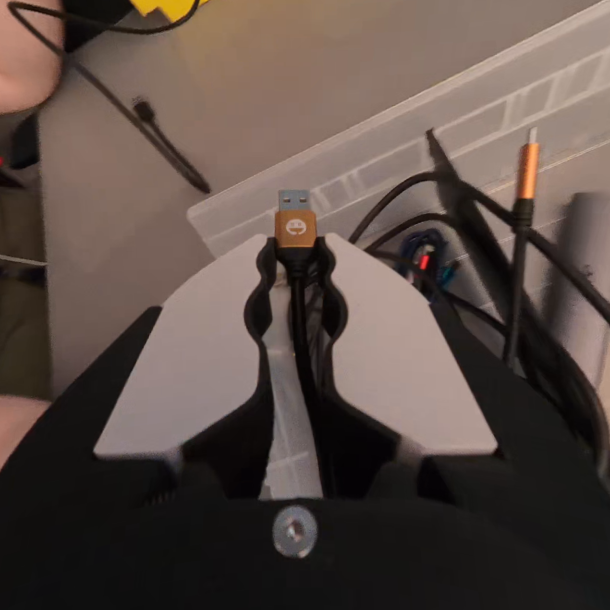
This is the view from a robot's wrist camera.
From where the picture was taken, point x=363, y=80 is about 30.5 cm away.
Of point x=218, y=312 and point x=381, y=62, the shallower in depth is point x=218, y=312.
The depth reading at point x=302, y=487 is 24.4 cm.
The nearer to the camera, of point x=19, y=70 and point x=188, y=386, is point x=188, y=386.
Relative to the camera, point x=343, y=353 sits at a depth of 8.4 cm.
